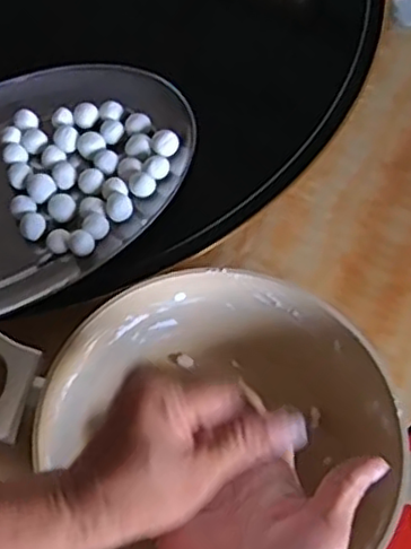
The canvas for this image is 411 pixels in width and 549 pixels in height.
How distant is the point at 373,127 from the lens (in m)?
0.669

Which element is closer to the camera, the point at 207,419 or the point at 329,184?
the point at 207,419

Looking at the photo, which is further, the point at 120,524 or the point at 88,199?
the point at 88,199

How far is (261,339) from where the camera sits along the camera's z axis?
1.771 ft

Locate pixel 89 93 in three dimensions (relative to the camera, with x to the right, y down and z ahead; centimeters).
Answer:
(-9.8, -15.3, 61.3)

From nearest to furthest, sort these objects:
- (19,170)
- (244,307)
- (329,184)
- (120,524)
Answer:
(120,524) < (244,307) < (19,170) < (329,184)

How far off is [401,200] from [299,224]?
0.088 m

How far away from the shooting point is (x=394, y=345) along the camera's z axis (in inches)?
22.75

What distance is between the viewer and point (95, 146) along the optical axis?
59.1cm

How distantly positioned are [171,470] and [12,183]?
0.327 m

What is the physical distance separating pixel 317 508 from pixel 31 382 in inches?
7.86

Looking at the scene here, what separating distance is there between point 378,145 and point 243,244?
0.157 meters

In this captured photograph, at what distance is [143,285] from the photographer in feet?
1.630

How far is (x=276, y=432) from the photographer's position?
1.108ft

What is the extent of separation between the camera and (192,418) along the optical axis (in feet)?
1.106

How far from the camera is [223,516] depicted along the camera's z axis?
377mm

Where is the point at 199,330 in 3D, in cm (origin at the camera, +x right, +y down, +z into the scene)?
(-0.5, 4.1, 54.2)

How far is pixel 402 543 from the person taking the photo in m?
0.502

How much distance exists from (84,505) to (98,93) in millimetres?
382

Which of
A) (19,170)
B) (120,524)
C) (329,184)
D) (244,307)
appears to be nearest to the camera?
(120,524)

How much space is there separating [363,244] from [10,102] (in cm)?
32.0

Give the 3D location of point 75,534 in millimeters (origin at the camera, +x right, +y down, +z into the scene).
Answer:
(-61, 121, 334)

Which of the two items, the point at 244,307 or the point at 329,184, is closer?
the point at 244,307
